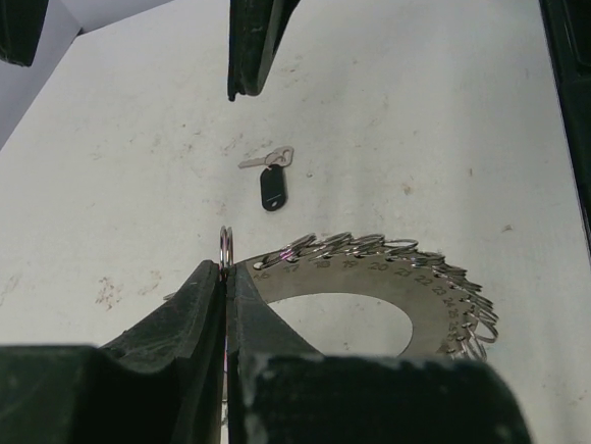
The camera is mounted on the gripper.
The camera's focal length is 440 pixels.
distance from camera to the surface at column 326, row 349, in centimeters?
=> 28.2 cm
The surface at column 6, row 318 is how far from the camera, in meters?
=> 0.405 m
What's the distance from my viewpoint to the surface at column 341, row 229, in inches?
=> 12.9 in
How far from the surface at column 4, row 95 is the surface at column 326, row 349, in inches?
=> 28.1 in
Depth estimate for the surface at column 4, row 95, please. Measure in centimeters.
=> 68.5 cm
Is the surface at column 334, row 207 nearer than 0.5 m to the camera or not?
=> Yep
